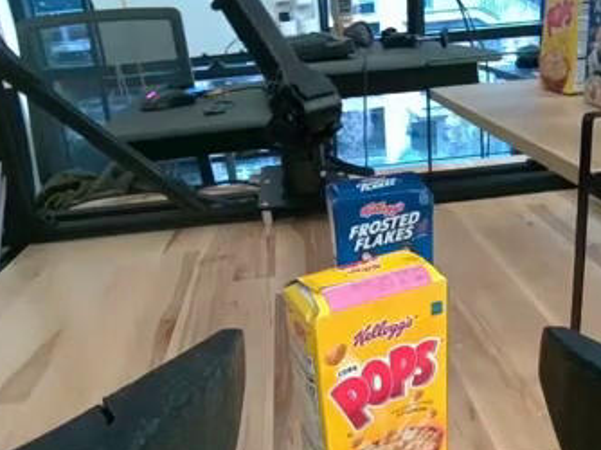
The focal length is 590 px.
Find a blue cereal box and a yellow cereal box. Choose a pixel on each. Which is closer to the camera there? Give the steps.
Blue cereal box: at (378, 206), depth ≈ 42.4 cm
Yellow cereal box: at (366, 306), depth ≈ 27.1 cm
Compare the depths: 27.1 < 42.4
Closer: yellow cereal box
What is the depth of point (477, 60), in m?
1.131
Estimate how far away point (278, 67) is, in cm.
70.0
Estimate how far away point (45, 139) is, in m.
0.892
